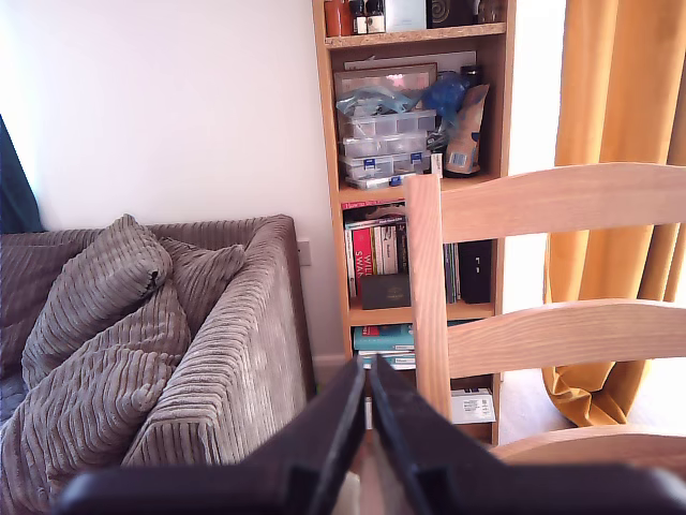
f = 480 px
(1) Which of the point at (507, 24) or the point at (516, 496) is the shorter distance from the camera? Use a full sentence.
Solution: Of the point at (507, 24) and the point at (516, 496), nearest the camera position is the point at (516, 496).
(2) Tell me the distance from the viewpoint to the brown ribbed sofa at pixel (162, 342). [centimetres] Use a full sentence.
Solution: The camera sees the brown ribbed sofa at pixel (162, 342) at a depth of 86.8 cm.
(3) I'd like the distance from the camera to the point at (344, 168). [centimetres] Use a full sentence.
Solution: The point at (344, 168) sits 116.3 cm from the camera.
(4) Please report the distance between the lens and the point at (6, 98). [centimetres] Use a full sentence.
Solution: The camera's distance to the point at (6, 98) comes out to 127.0 cm.
(5) The point at (438, 136) — depth in centimetres? Use a full sentence.
Solution: The distance from the camera to the point at (438, 136) is 112.2 cm.
